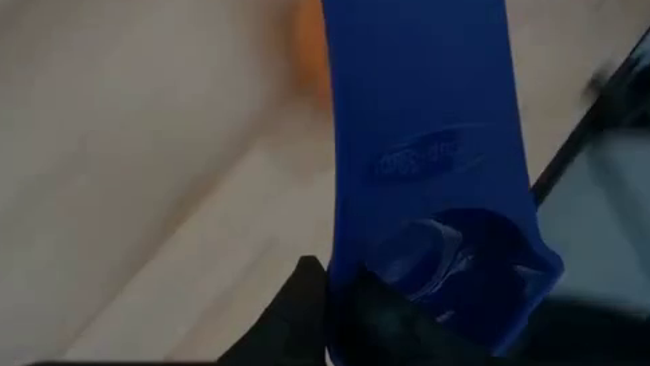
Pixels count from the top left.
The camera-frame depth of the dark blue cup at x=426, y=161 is 9.3 cm.
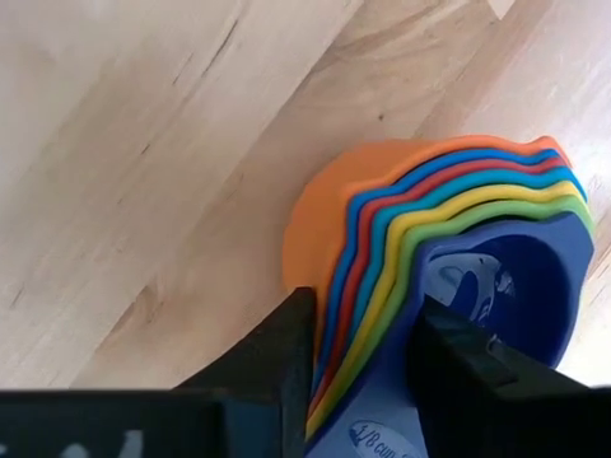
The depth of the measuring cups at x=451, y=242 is 8.3 cm.
